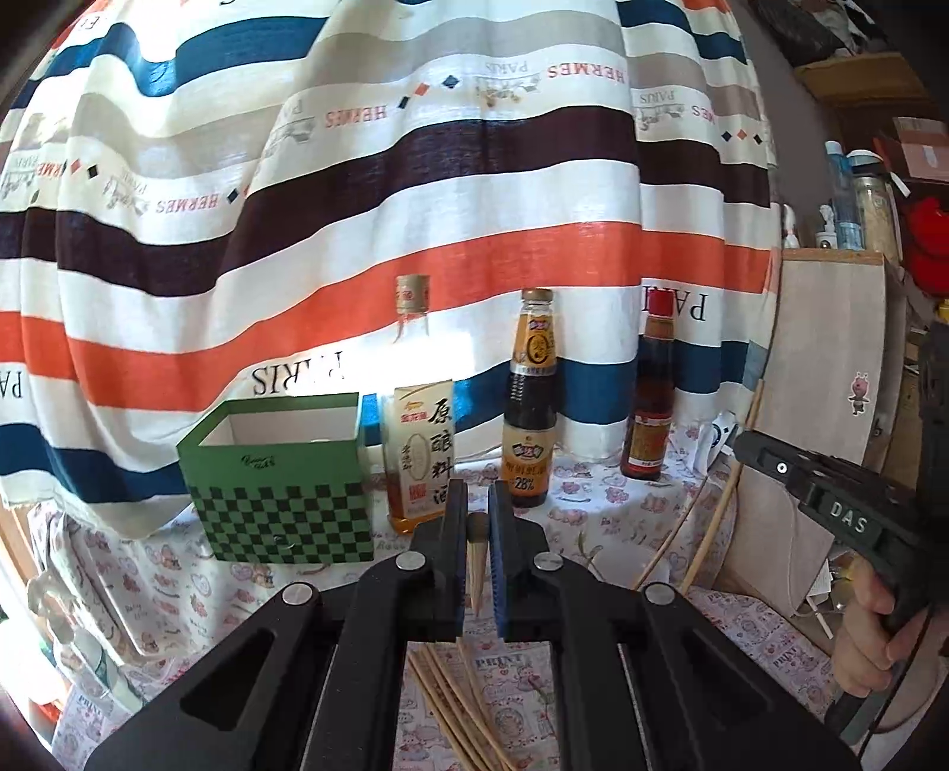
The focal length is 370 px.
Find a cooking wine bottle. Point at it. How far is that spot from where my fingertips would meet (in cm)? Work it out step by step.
Where the fingertips would meet: at (471, 491), depth: about 13.1 cm
Cooking wine bottle: at (419, 439), depth: about 33.4 cm
Ahead = object depth - fingertip depth = 33.4 - 13.1 = 20.3 cm
Right of the fingertips: about -4.9 cm
Down from the fingertips: about 0.5 cm
Total distance = sqrt(ahead^2 + right^2 + down^2) = sqrt(20.3^2 + (-4.9)^2 + 0.5^2) = 20.9 cm
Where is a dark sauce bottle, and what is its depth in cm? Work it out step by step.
Location: (531, 416)
Opposite edges: (508, 396), (556, 399)
Apparent size = sqrt((556 - 508)^2 + (399 - 396)^2) = 48 px
Actual size: about 5.1 cm
Depth = focal length * actual size / apparent size = 370 * 5.1 / 48 = 39.3 cm
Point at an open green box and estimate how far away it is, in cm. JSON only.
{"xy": [279, 481], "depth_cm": 27.2}
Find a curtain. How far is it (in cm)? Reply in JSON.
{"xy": [416, 196], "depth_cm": 30.8}
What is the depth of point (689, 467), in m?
0.478
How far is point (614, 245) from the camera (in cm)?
30.9
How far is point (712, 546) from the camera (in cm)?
48.7
